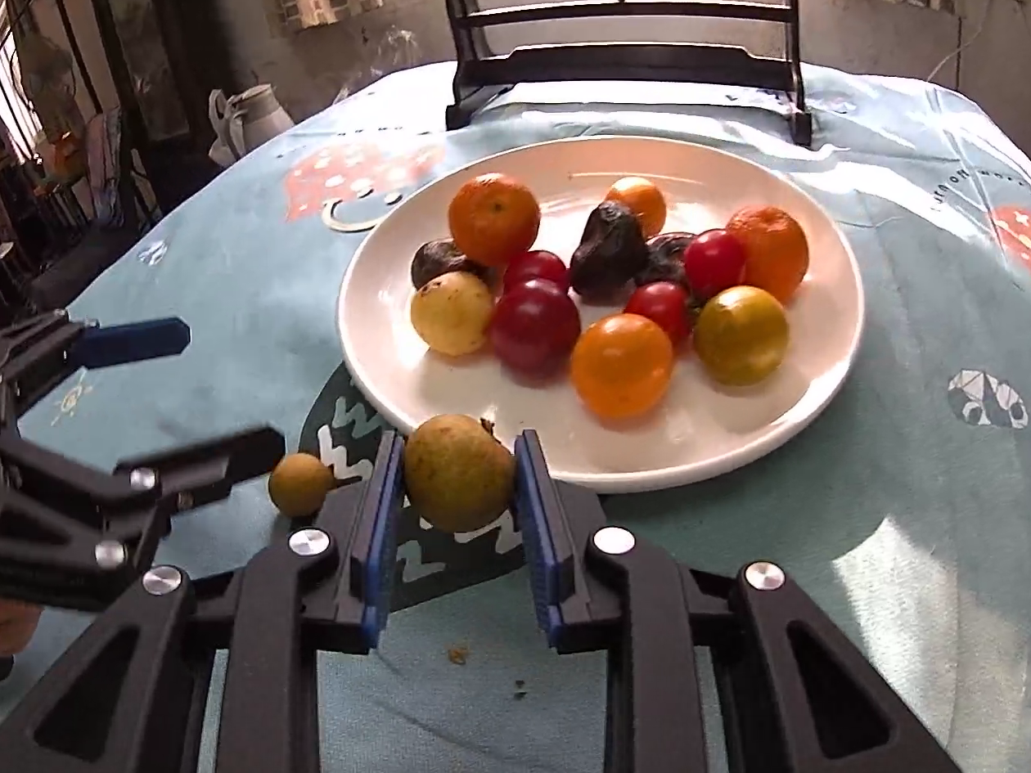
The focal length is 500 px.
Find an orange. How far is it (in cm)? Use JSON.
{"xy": [494, 215], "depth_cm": 22.7}
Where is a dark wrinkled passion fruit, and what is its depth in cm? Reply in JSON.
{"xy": [613, 249], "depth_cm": 21.8}
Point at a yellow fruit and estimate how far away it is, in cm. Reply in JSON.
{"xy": [458, 470], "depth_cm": 10.8}
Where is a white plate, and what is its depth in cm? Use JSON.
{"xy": [708, 429], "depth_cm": 17.0}
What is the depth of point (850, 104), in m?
0.38
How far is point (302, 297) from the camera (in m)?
0.31
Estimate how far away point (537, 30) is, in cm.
101.4
